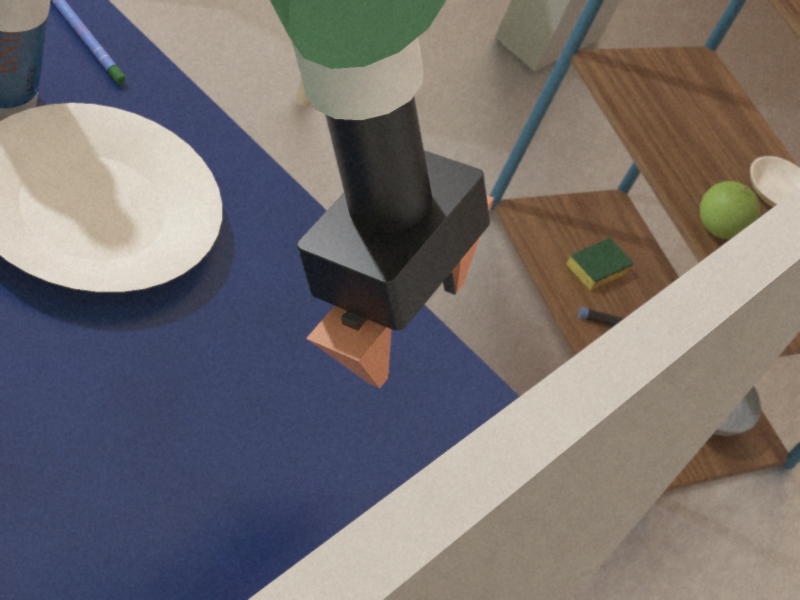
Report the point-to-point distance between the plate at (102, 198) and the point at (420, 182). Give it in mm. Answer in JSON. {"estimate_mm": 302}
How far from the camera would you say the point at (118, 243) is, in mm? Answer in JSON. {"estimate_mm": 812}
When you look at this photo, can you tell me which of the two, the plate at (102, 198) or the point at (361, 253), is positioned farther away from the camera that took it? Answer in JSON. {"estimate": "plate at (102, 198)"}
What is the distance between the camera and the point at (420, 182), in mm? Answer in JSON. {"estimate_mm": 603}
